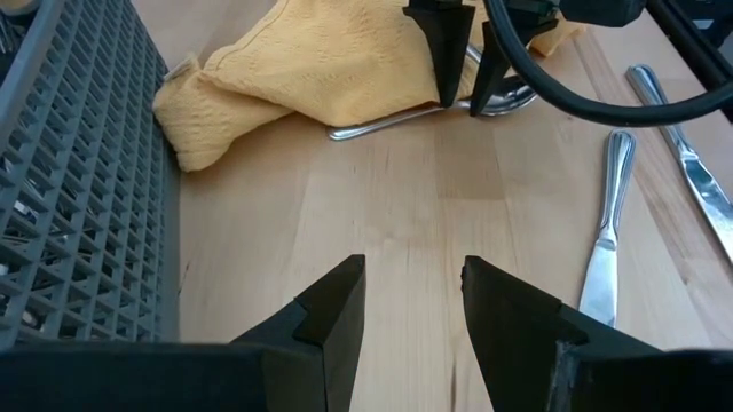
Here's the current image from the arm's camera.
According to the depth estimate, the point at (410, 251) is 23.2 centimetres from the camera.
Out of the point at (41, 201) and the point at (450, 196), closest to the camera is the point at (41, 201).
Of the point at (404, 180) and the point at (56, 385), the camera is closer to the point at (56, 385).
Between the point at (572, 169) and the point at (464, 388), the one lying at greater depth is the point at (572, 169).
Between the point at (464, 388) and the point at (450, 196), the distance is 12.2 centimetres.
